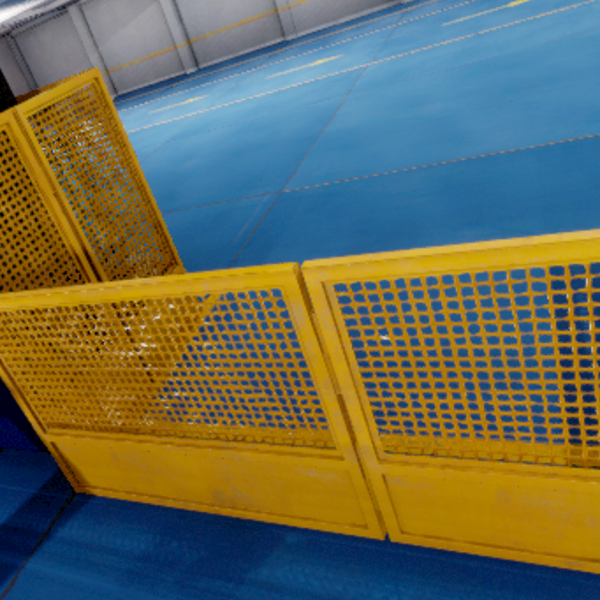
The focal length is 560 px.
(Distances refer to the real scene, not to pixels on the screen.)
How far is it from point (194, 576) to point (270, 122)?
870cm

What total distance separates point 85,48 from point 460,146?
1972 cm

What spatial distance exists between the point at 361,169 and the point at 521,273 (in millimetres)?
3030

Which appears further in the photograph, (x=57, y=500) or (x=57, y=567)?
(x=57, y=500)

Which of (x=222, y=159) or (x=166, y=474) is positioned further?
(x=222, y=159)

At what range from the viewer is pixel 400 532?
273 cm

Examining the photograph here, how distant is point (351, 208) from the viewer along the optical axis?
6018mm

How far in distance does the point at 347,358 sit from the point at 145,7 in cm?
2164

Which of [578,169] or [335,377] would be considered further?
[578,169]

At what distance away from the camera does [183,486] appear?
3127mm

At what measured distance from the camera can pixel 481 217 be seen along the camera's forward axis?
16.8ft

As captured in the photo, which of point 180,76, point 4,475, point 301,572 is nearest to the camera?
point 301,572

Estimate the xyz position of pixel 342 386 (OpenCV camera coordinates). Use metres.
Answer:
(0.14, 0.33, 2.30)

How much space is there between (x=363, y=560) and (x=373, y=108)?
7492 mm

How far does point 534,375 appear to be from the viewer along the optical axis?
3.45 m

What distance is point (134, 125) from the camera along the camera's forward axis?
1464cm

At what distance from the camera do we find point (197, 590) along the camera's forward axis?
2785 mm

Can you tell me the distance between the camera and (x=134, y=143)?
12.6m

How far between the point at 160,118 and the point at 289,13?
7306 mm

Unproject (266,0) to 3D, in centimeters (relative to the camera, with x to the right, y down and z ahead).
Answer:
(-122, -1024, 1872)

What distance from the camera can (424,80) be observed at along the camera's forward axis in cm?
937

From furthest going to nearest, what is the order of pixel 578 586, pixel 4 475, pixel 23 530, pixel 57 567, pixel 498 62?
pixel 498 62
pixel 4 475
pixel 23 530
pixel 57 567
pixel 578 586

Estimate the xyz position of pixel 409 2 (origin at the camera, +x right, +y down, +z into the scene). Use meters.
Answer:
(3.14, -9.01, 17.28)
